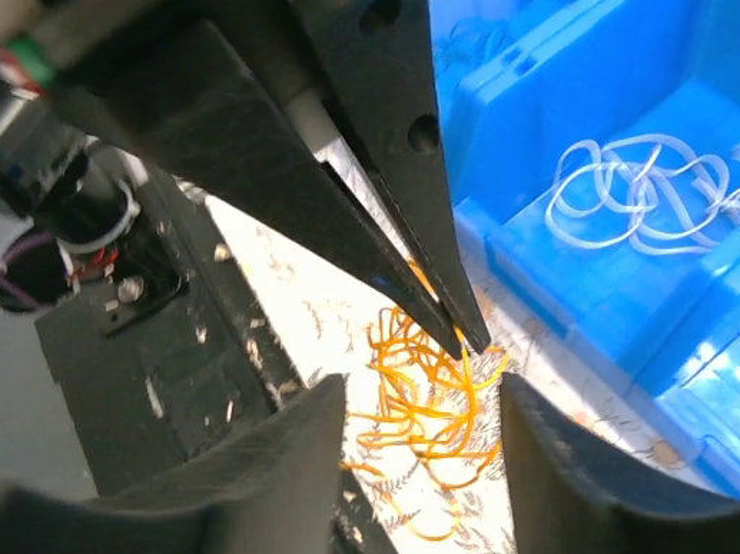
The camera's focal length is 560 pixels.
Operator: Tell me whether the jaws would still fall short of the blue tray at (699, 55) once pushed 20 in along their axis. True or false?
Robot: false
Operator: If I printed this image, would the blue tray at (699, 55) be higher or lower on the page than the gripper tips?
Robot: higher
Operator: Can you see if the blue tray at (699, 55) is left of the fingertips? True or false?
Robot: false
